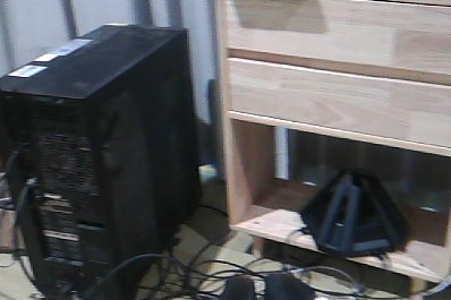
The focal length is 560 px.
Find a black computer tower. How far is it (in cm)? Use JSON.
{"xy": [93, 121], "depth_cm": 118.0}
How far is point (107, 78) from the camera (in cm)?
123.7
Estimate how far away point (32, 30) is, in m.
1.976
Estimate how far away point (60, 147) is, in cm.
121.3
